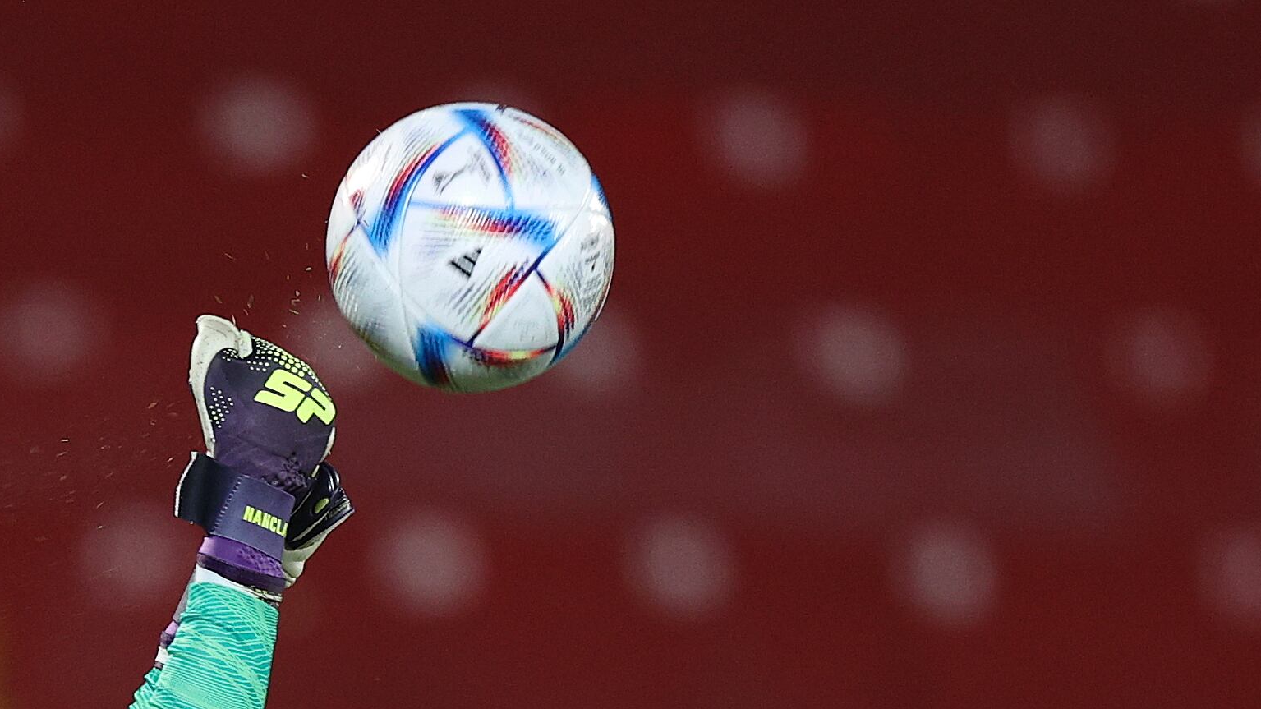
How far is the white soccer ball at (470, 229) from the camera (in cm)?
1680.1
